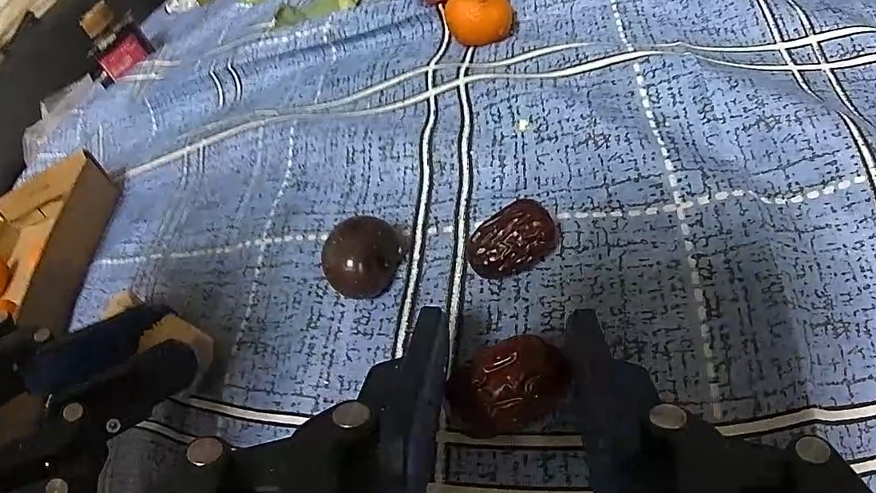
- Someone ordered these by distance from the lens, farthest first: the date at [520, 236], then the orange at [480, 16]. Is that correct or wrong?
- wrong
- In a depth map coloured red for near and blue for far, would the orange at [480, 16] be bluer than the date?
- yes
